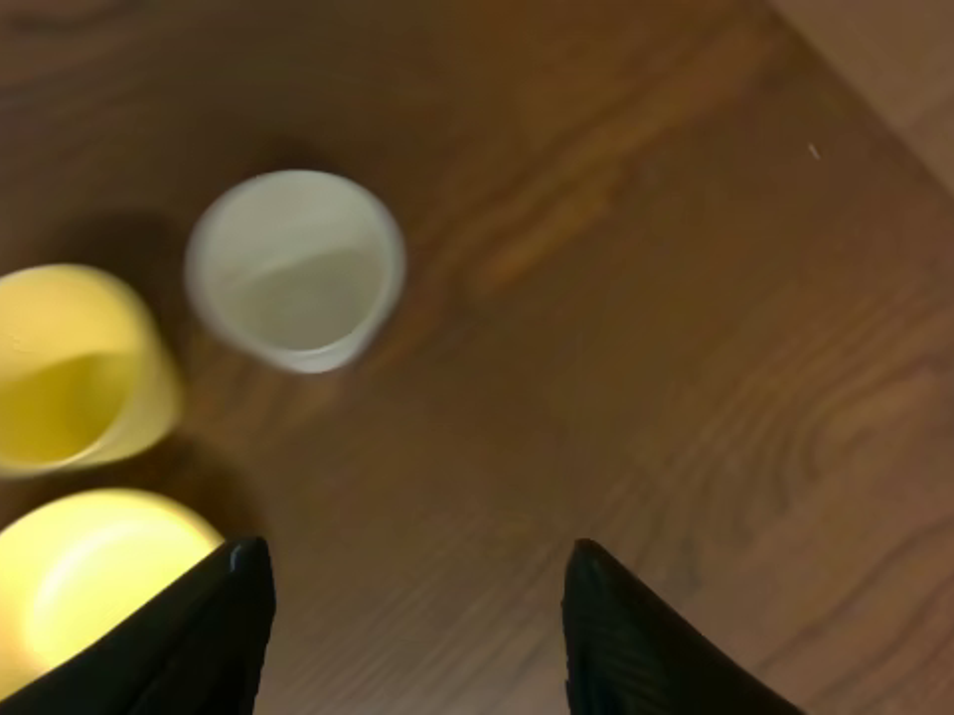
Aligning the TCP with the yellow plastic cup at (94, 553) requires a shift to the left.
Counting only the direction the gripper points, the yellow plastic cup at (94, 553) is ahead of the jaw tips by 15.7 cm.
